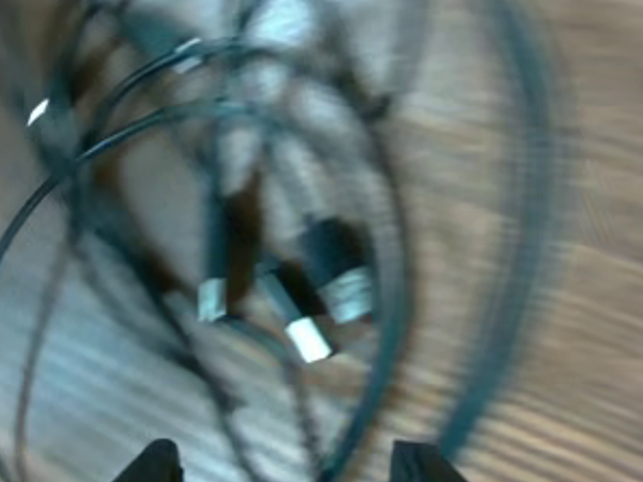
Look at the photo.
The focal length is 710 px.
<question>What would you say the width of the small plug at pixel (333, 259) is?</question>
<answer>0.017 m</answer>
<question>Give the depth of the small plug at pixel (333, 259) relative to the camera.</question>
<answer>0.200 m</answer>
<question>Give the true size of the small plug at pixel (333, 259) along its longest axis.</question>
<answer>0.031 m</answer>
